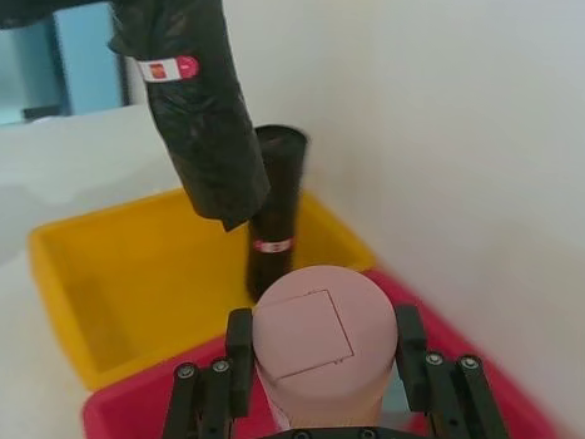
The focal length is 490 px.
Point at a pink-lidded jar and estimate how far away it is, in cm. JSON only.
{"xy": [323, 322], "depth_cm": 16.4}
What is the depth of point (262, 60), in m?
0.476
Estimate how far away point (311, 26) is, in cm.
39.9
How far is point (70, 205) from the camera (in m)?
0.522
